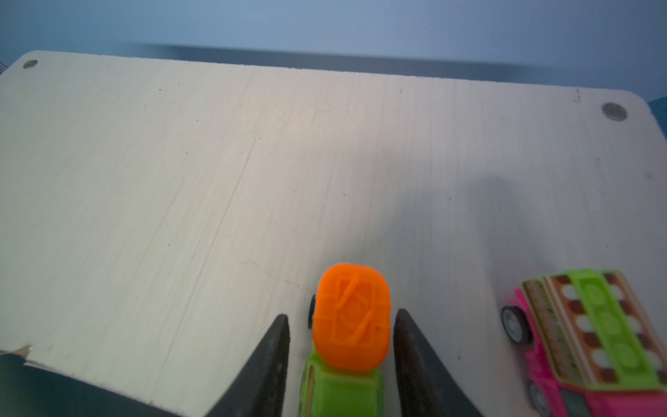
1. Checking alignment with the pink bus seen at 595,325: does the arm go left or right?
right
